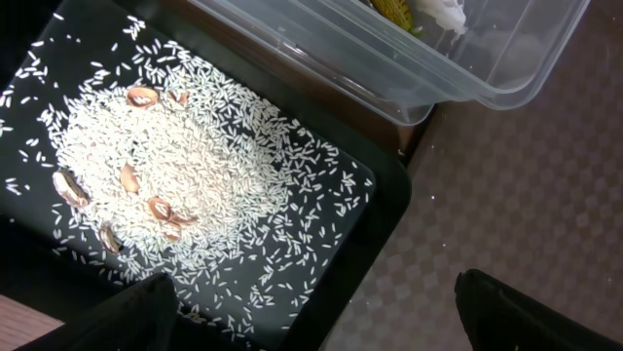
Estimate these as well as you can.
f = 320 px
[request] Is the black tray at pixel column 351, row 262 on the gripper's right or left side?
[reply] Right, no doubt.
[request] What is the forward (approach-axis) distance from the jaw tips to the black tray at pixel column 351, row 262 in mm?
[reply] About 112 millimeters along the axis.
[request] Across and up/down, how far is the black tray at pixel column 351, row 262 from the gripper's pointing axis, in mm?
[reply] The gripper should go 29 millimeters to the right and 88 millimeters down.
